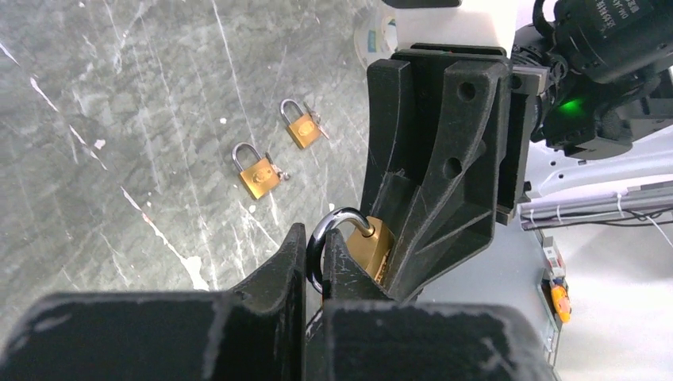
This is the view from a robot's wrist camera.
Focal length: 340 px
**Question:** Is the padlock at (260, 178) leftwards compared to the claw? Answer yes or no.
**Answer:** yes

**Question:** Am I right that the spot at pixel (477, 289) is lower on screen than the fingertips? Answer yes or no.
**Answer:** yes

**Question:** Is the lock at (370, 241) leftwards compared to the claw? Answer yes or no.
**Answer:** no

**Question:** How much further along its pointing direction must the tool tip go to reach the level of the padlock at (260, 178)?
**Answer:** about 153mm

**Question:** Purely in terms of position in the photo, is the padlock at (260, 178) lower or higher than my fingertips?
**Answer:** higher

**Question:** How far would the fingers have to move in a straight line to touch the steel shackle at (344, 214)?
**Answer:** about 13mm

